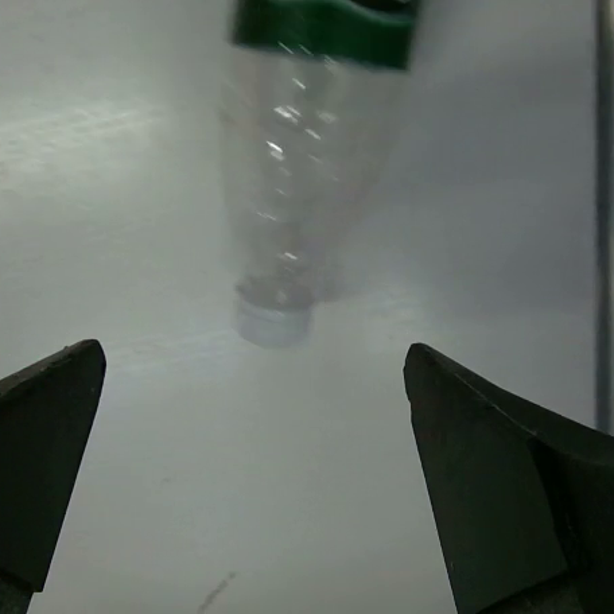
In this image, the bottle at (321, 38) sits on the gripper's right.
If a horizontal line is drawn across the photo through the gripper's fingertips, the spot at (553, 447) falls below it.
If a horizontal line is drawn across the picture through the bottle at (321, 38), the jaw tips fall below it.
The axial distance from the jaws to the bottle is 7 centimetres.
